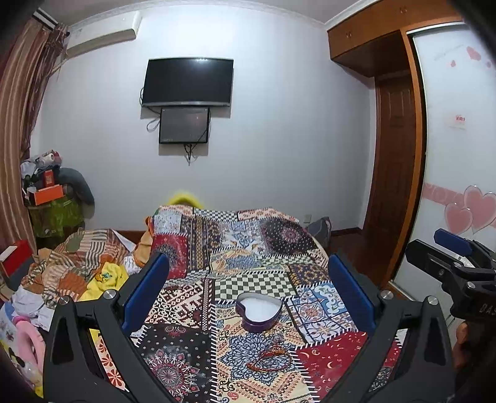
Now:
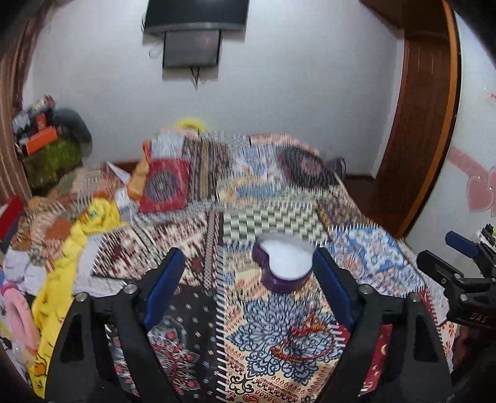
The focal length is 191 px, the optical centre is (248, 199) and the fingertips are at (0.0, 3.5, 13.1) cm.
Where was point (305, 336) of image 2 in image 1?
[271, 358]
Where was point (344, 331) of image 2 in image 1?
[300, 354]
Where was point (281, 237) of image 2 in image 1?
[257, 296]
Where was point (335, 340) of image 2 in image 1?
[292, 360]
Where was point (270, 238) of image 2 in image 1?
[248, 297]
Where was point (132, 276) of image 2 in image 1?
[150, 322]
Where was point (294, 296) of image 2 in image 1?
[264, 334]
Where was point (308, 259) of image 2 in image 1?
[275, 308]
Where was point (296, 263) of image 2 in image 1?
[266, 312]
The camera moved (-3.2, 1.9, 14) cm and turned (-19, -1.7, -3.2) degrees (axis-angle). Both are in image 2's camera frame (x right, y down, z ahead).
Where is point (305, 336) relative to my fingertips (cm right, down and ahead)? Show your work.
Same point in image 1: (271, 358)
Lens distortion: too large to triangulate
Depth ≈ 17.4 cm
Right of the camera ≈ 6.7 cm
Down from the camera ≈ 16.1 cm
From the fingertips = (right, down, depth) - fingertips = (6.7, 16.1, 17.4) - (0.0, 3.5, 13.1) = (6.7, 12.6, 4.3) cm
Between the fingers? no
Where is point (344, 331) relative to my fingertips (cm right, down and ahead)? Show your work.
Same point in image 1: (300, 354)
Lens distortion: too large to triangulate
Depth ≈ 16.8 cm
Right of the camera ≈ 11.6 cm
Down from the camera ≈ 16.0 cm
From the fingertips = (right, down, depth) - fingertips = (11.6, 16.0, 16.8) - (0.0, 3.5, 13.1) = (11.6, 12.5, 3.7) cm
Between the fingers? no
